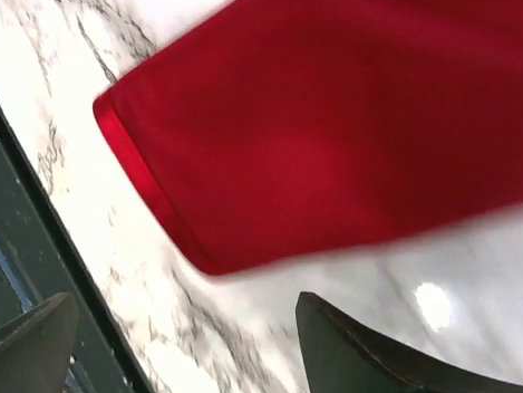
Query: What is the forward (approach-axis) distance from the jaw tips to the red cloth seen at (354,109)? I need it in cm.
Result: 1.9 centimeters
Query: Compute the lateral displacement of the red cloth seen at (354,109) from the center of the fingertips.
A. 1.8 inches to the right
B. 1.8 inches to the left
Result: A. 1.8 inches to the right
